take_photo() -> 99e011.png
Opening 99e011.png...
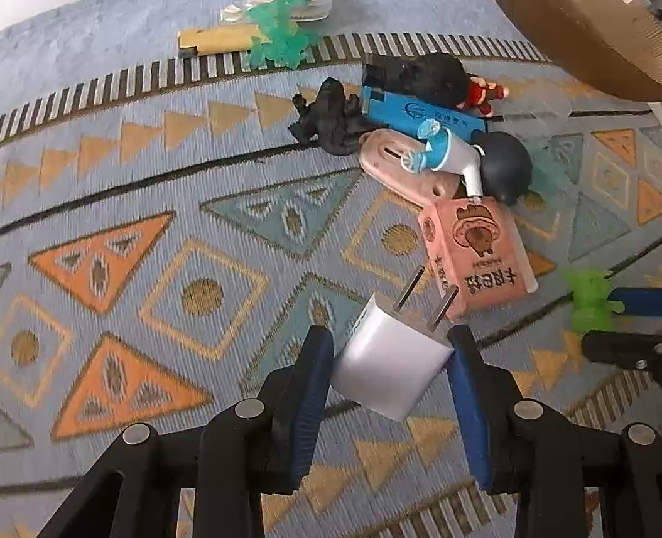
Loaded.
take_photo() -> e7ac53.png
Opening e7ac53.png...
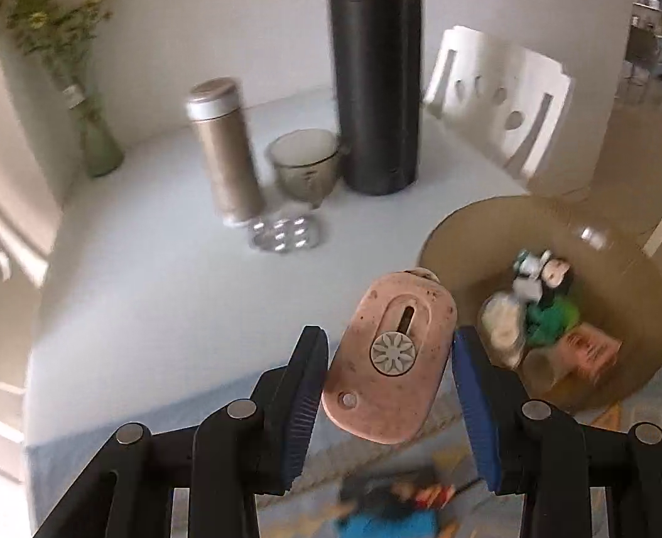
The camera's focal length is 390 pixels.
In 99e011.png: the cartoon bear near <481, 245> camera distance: 175 mm
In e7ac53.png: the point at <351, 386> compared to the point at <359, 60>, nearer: the point at <351, 386>
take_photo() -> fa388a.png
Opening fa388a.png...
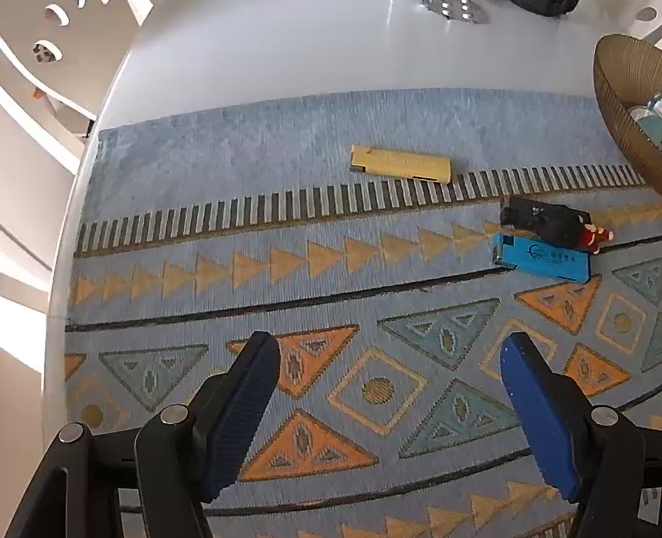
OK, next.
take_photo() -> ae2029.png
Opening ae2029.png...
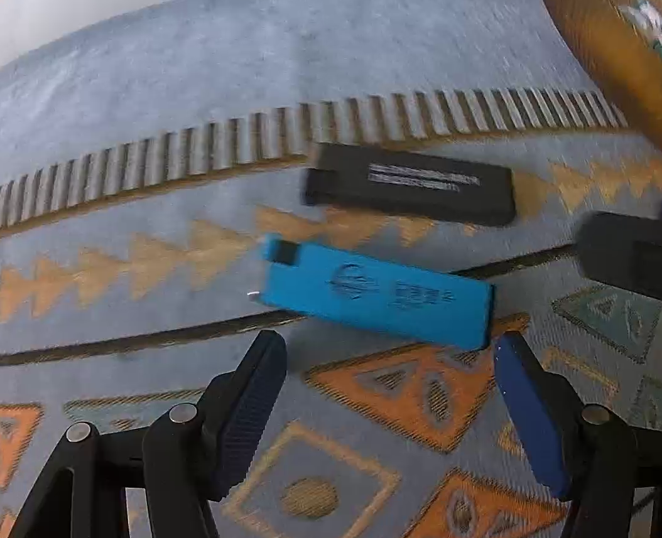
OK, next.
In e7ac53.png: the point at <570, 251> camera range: 387 mm
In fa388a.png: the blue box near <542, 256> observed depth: 248 mm
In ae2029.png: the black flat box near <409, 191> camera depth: 135 mm
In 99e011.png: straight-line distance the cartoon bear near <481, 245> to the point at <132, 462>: 166 mm
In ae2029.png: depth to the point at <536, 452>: 73 mm
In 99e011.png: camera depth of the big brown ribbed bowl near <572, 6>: 318 mm
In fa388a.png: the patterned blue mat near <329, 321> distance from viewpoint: 246 mm
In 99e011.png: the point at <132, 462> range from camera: 61 mm
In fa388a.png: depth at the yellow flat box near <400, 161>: 283 mm
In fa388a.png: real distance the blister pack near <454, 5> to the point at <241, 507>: 574 mm
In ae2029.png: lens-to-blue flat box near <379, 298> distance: 123 mm
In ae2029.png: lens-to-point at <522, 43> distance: 177 mm
